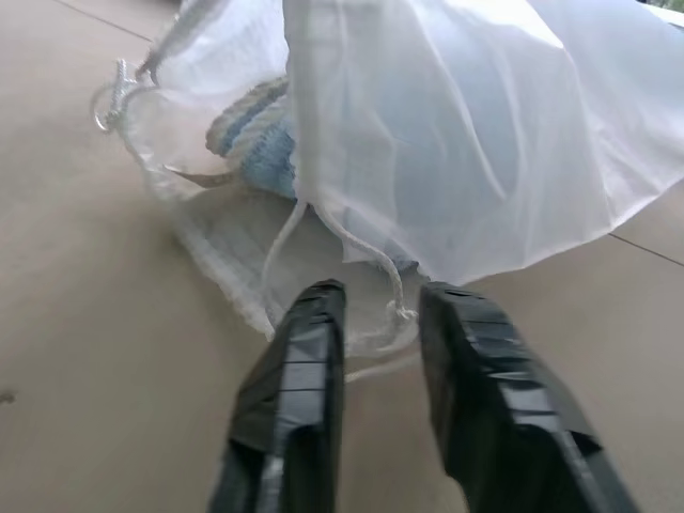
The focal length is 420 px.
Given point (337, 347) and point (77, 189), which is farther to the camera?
point (77, 189)

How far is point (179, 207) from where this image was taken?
16.9 centimetres

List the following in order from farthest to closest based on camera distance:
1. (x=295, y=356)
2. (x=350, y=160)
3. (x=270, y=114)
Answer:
(x=270, y=114) > (x=350, y=160) > (x=295, y=356)

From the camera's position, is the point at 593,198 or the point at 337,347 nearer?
the point at 337,347

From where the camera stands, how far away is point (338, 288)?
92 mm

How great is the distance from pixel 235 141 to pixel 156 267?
5.8 cm

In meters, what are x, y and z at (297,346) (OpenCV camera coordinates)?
(-0.006, 0.015, 0.069)

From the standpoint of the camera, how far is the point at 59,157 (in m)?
0.21

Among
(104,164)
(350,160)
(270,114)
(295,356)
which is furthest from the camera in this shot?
(104,164)

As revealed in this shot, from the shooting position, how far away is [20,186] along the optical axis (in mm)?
194

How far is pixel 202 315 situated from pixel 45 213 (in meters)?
0.10

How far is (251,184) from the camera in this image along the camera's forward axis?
0.515 ft

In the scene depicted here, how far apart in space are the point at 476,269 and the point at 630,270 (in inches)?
3.58

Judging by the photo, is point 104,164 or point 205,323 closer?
point 205,323

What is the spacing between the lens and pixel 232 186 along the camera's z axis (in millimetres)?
179

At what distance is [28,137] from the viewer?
0.22m

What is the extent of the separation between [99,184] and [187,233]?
68 mm

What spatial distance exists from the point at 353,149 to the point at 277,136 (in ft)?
0.15

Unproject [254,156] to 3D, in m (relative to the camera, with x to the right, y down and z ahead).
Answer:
(-0.029, -0.036, 0.151)

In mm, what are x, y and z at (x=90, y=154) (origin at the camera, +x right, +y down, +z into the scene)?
(-125, -52, 213)

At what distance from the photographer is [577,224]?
0.14m

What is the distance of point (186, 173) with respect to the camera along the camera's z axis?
173 millimetres

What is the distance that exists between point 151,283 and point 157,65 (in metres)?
0.08
